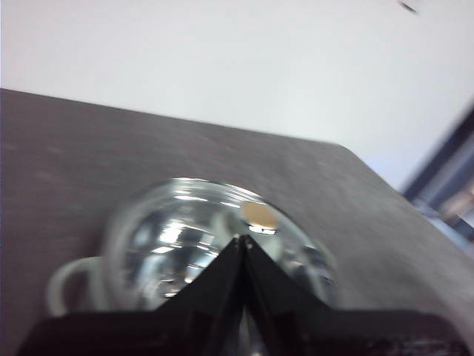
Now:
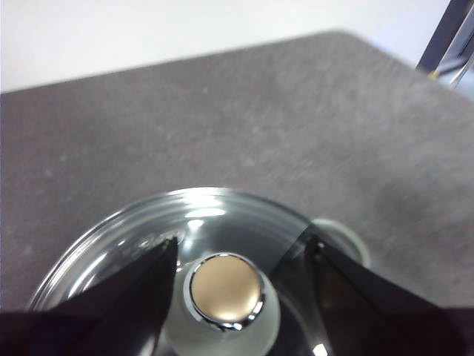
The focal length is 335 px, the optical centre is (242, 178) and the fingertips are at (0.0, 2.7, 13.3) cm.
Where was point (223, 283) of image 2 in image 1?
[258, 214]
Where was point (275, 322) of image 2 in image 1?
[280, 252]
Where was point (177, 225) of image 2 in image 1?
[214, 205]
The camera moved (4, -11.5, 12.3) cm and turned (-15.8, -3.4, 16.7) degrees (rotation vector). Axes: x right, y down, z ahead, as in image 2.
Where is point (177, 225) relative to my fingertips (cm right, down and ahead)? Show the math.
Same point in image 1: (214, 205)
Lens distortion: small
Corrected for the turn = (214, 205) rotated by (15.8, 3.4, -16.7) degrees = (229, 117)
Parallax in y = 117 - 225 = -108 px
Pixels from centre = 117 - 178 = -61 px
Depth = (focal length * move down - pixels from centre * move ahead) / parallax = (335 * (-11.5) - (-61) * 12.3) / (-108) = (-3852.5 - (-750.3)) / (-108) = -3102.2 / (-108) = 28.7 cm
Right of the camera = (x - centre x) * depth / focal length = (177 - 242) * 28.7 / 335 = -5.6 cm
Down from the camera = (y - centre y) * depth / focal length = (225 - 178) * 28.7 / 335 = 4.0 cm
Offset = (right, down, depth) - fingertips = (-5.6, 4.0, 28.7) - (0.0, 2.7, 13.3) = (-5.6, 1.3, 15.4) cm
Between the fingers? no
